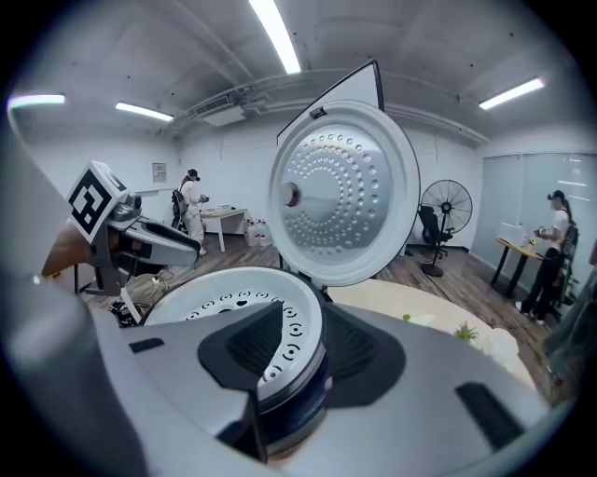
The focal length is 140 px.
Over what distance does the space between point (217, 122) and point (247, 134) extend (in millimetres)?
786

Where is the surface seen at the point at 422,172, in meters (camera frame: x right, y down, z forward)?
(2.500, -1.318, 2.291)

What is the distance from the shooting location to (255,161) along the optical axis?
285.0cm

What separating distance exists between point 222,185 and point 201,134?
5.629 feet

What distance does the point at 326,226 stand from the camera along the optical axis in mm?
203

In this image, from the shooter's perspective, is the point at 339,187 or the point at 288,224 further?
the point at 288,224

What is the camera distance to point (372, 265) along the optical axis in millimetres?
147

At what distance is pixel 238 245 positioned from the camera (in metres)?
2.881

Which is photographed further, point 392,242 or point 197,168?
point 197,168

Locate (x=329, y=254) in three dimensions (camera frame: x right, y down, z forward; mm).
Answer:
(39, 29, 203)

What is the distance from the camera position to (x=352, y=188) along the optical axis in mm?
165

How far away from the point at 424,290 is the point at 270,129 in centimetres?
396.0

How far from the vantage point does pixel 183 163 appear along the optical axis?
3.179 metres

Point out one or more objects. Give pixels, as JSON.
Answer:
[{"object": "floor fan", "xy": [447, 208]}]

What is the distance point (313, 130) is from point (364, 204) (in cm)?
14.1

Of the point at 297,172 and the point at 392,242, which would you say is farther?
the point at 297,172

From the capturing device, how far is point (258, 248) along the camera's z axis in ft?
9.077

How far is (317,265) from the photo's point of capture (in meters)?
0.216
